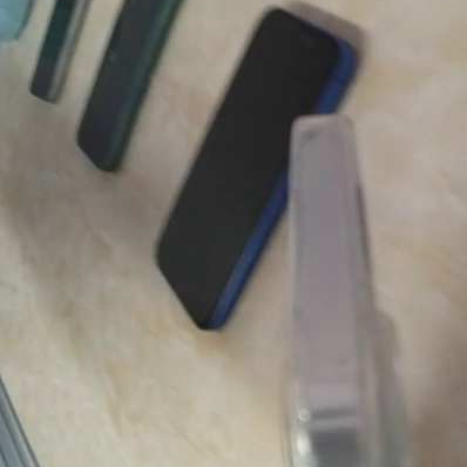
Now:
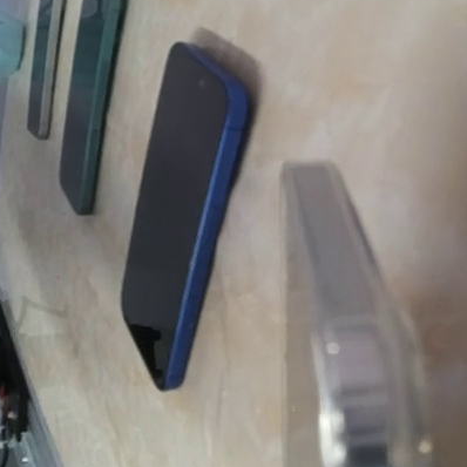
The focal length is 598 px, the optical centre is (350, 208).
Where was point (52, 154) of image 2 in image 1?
[61, 117]
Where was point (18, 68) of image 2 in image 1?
[17, 36]
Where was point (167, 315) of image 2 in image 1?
[227, 254]
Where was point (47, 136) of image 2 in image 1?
[56, 100]
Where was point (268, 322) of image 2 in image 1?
hidden
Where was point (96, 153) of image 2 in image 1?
[135, 111]
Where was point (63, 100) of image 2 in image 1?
[86, 64]
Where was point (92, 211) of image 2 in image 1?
[115, 169]
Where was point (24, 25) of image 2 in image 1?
out of view
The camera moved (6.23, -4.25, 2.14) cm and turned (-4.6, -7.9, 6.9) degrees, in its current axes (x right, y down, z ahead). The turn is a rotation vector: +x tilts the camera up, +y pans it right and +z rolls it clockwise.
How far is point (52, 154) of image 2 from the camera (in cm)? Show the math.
Match in image 1: (61, 117)
Lens distortion: too large to triangulate
Depth ~ 45.6 cm
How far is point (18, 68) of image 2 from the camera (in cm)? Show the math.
Match in image 1: (17, 36)
Lens distortion: too large to triangulate
Depth ~ 59.8 cm
